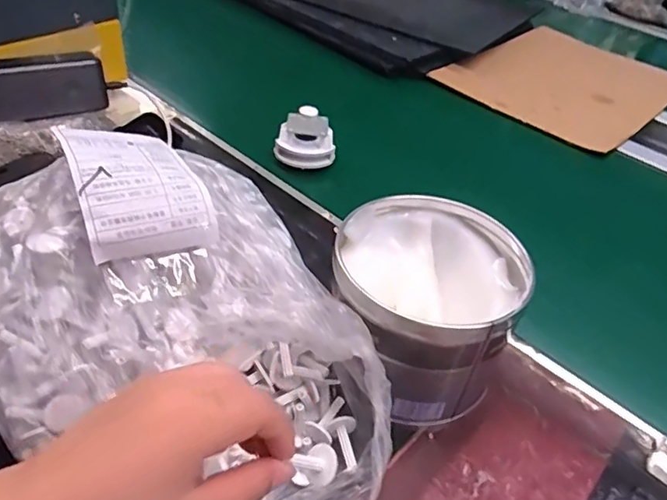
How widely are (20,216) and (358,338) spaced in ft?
0.709

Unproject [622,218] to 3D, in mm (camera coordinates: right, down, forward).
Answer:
(389, -42, 757)

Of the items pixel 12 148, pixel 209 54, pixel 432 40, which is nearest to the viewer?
pixel 12 148

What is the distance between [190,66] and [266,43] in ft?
0.678

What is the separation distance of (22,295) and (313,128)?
36.6 centimetres

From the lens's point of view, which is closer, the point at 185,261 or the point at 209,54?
the point at 185,261

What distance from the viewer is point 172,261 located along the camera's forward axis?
0.327 m

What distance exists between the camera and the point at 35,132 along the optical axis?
1.638ft

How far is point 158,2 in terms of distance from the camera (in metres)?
1.146

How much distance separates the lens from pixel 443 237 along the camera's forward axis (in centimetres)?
41.3

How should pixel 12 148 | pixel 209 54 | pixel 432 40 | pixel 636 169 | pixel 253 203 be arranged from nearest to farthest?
pixel 253 203 < pixel 12 148 < pixel 636 169 < pixel 432 40 < pixel 209 54

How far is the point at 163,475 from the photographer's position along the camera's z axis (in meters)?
0.220

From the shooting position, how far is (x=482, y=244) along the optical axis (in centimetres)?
39.6

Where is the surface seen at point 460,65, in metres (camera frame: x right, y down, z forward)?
(0.195, -0.283, 0.856)

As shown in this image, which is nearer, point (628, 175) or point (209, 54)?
point (628, 175)

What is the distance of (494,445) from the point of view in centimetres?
37.3

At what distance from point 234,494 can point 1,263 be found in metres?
0.200

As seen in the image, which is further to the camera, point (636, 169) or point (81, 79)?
point (636, 169)

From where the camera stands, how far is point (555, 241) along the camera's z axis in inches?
32.24

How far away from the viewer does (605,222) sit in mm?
770

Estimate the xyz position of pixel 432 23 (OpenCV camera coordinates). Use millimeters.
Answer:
(166, -380, 935)

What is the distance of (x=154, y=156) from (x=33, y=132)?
0.221m

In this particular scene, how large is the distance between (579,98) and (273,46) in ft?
1.881
